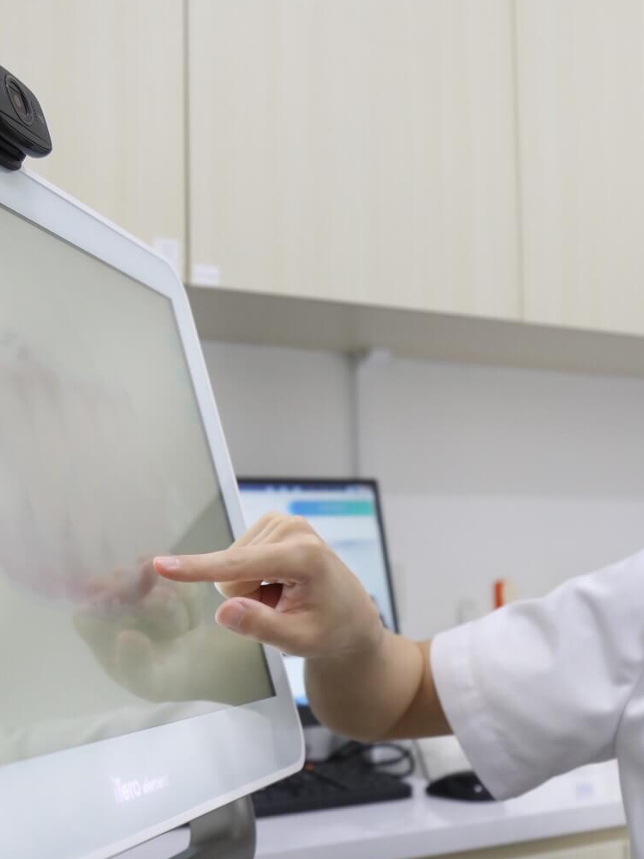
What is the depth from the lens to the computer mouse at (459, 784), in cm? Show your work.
Edges: (424, 791), (493, 797)
True span across the view ≈ 9.7 cm
Apparent span = √((493 - 424)² + (797 - 791)²) = 69 px
Focal length ≈ 970 px
Distance = focal length · true span / apparent span = 970 · 9.7 / 69 = 136.4 cm
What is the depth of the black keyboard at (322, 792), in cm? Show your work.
Edges: (252, 801), (406, 781)
True span across the view ≈ 21.3 cm
Apparent span = √((406 - 252)² + (801 - 781)²) = 155 px
Distance = focal length · true span / apparent span = 970 · 21.3 / 155 = 133.3 cm
